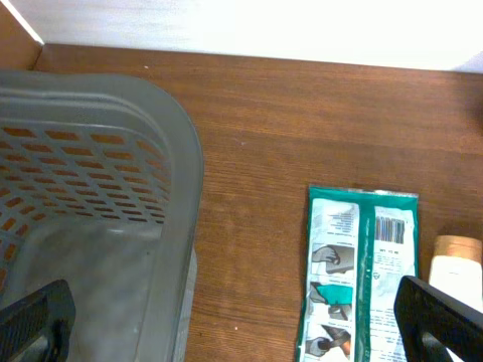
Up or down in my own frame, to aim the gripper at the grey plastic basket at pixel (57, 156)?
The gripper should go down.
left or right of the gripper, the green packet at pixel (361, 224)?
Right for the green packet at pixel (361, 224).
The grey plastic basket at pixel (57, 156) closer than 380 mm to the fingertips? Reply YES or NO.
YES.
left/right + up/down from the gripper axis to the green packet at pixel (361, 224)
You'd move 162 mm to the right and 164 mm down.
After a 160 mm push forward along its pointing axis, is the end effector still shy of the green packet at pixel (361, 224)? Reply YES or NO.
YES.
